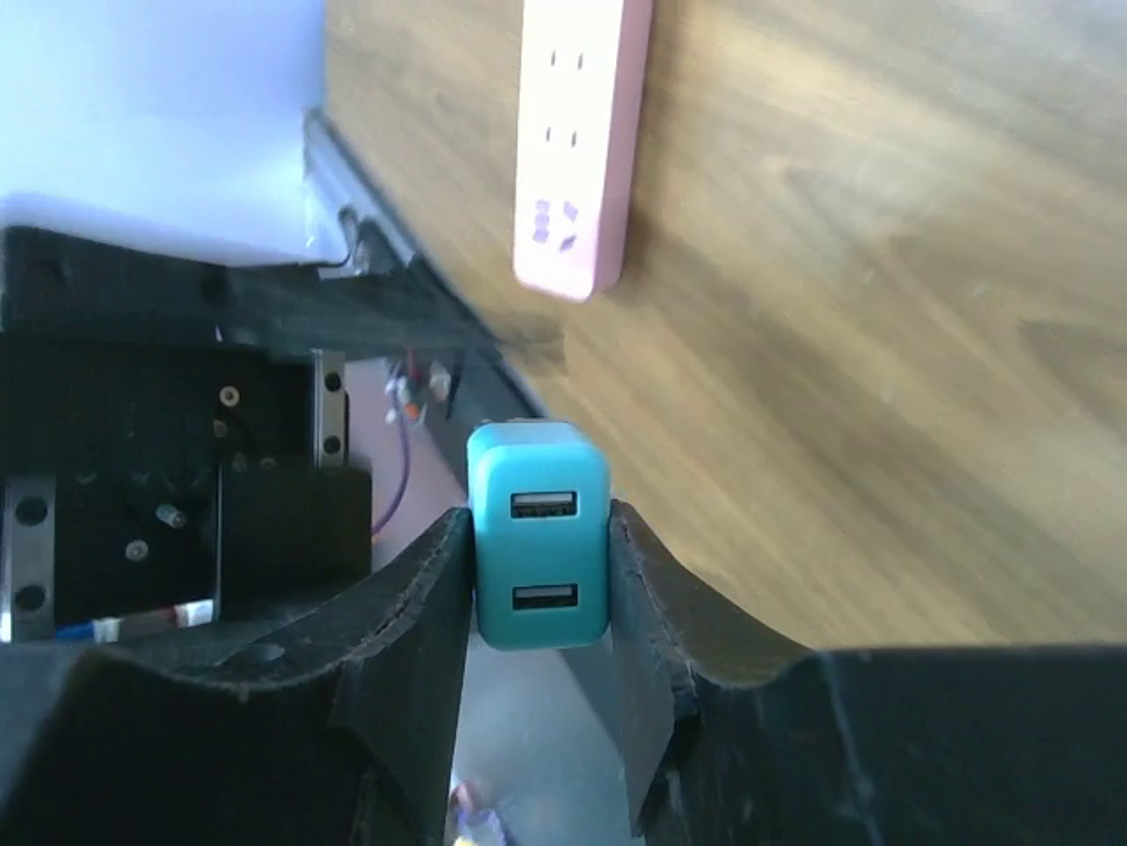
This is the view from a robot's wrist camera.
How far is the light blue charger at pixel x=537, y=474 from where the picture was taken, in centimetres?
It's roughly 12.9 cm from the lens.

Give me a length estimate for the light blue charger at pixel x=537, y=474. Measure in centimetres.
Estimated 4.5 cm.

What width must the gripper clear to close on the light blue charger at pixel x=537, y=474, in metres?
I'd estimate 0.025 m.

